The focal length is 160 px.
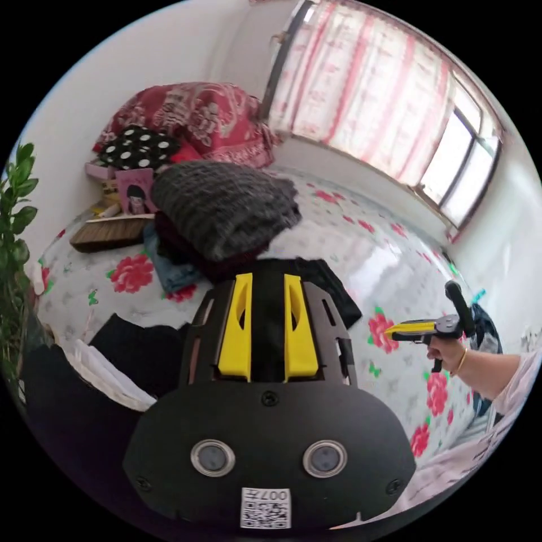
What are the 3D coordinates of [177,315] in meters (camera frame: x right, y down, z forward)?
(-0.218, 0.091, 0.318)

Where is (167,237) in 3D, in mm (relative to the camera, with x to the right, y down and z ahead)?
(-266, -96, 345)

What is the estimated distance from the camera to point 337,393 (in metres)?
0.047

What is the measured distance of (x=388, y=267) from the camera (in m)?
0.697

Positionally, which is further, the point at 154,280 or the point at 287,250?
the point at 287,250

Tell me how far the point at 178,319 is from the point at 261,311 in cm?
19.4

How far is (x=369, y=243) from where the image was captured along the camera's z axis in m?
0.806

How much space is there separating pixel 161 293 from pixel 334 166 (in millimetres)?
1713

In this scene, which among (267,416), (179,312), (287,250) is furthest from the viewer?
(287,250)

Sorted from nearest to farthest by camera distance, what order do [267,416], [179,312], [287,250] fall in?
[267,416], [179,312], [287,250]

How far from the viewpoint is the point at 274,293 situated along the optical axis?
31.9 cm

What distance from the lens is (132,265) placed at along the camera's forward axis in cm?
35.6

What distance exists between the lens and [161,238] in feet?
1.173

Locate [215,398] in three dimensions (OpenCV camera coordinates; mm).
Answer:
(-21, 44, 45)

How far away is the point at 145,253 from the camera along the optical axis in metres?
0.394

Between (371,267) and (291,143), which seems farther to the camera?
(291,143)

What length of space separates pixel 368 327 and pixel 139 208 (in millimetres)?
899

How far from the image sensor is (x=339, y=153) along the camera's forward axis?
3.879 ft

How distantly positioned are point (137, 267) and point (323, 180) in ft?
5.448

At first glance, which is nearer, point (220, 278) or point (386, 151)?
point (220, 278)

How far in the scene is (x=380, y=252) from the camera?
30.57 inches

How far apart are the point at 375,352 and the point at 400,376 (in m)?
0.131

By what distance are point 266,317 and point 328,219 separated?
766 millimetres
